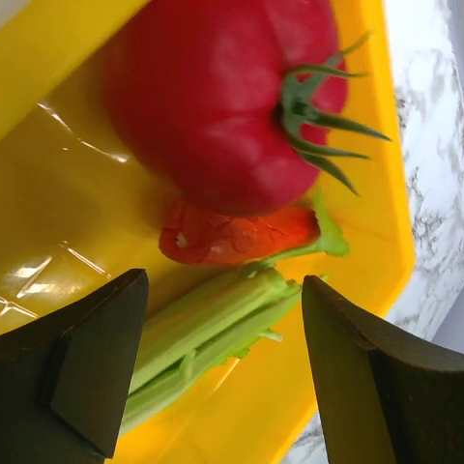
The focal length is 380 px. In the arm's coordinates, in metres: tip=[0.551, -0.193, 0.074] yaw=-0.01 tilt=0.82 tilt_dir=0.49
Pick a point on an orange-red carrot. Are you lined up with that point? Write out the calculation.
Orange-red carrot: pixel (197, 236)
Where the gripper would land if lowered straight down: (195, 267)
Error right in the picture ≈ 0.002 m
Error up in the picture ≈ 0.015 m
Picture right, in the arm's axes = (cos(yaw), sin(yaw)) = (cos(-0.01), sin(-0.01)) = (1.000, -0.010)
Picture up, in the arm's axes = (-sin(yaw), cos(yaw)) = (0.010, 1.000)
Move = error right × picture right + error up × picture up = 0.002 × (1.000, -0.010) + 0.015 × (0.010, 1.000) = (0.002, 0.015) m
New position = tip + move = (0.551, -0.193) + (0.002, 0.015) = (0.553, -0.178) m
Length of the move = √(0.002² + 0.015²) = 0.015 m
Lined up (within 0.02 m)? 0.015 < 0.02, so yes
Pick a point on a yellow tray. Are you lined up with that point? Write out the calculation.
Yellow tray: pixel (48, 217)
Where the gripper would land if lowered straight down: (195, 267)
Error right in the picture ≈ -0.043 m
Error up in the picture ≈ 0.028 m
Picture right, in the arm's axes = (cos(yaw), sin(yaw)) = (cos(-0.01), sin(-0.01)) = (1.000, -0.010)
Picture up, in the arm's axes = (-sin(yaw), cos(yaw)) = (0.010, 1.000)
Move = error right × picture right + error up × picture up = -0.043 × (1.000, -0.010) + 0.028 × (0.010, 1.000) = (-0.043, 0.028) m
New position = tip + move = (0.551, -0.193) + (-0.043, 0.028) = (0.508, -0.165) m
Length of the move = √((-0.043)² + 0.028²) = 0.051 m
Lined up (within 0.02 m)? 0.051 ≥ 0.02, so no
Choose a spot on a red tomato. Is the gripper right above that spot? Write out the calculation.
Red tomato: pixel (197, 68)
Where the gripper would land if lowered straight down: (195, 267)
Error right in the picture ≈ -0.016 m
Error up in the picture ≈ 0.081 m
Picture right, in the arm's axes = (cos(yaw), sin(yaw)) = (cos(-0.01), sin(-0.01)) = (1.000, -0.010)
Picture up, in the arm's axes = (-sin(yaw), cos(yaw)) = (0.010, 1.000)
Move = error right × picture right + error up × picture up = -0.016 × (1.000, -0.010) + 0.081 × (0.010, 1.000) = (-0.015, 0.081) m
New position = tip + move = (0.551, -0.193) + (-0.015, 0.081) = (0.536, -0.112) m
Length of the move = √((-0.015)² + 0.081²) = 0.082 m
Lined up (within 0.02 m)? 0.082 ≥ 0.02, so no
